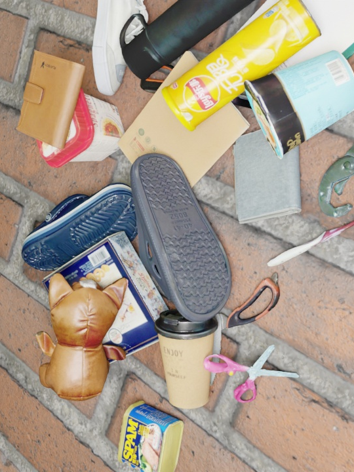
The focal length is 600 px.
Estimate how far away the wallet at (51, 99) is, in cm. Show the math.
Edge pixels: (60, 57), (39, 140)
Real size across the line of sight ≈ 13.3 cm
Size in pixels = √((60 − 39)² + (140 − 57)²) = 86 px
Depth = focal length × real size / size in pixels = 600 × 13.3 / 86 = 92.8 cm
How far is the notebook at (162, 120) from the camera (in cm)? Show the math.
Edge pixels: (197, 60), (119, 146)
Real size across the line of sight ≈ 17.7 cm
Size in pixels = √((197 − 119)² + (146 − 60)²) = 116 px
Depth = focal length × real size / size in pixels = 600 × 17.7 / 116 = 91.6 cm
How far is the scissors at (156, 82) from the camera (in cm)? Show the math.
Edge pixels: (140, 87), (244, 94)
Real size across the line of sight ≈ 16.0 cm
Size in pixels = √((244 − 140)² + (94 − 87)²) = 104 px
Depth = focal length × real size / size in pixels = 600 × 16.0 / 104 = 92.3 cm
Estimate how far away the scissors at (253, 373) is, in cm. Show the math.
Edge pixels: (204, 361), (299, 377)
Real size across the line of sight ≈ 13.6 cm
Size in pixels = √((299 − 204)² + (377 − 361)²) = 96 px
Depth = focal length × real size / size in pixels = 600 × 13.6 / 96 = 85.0 cm
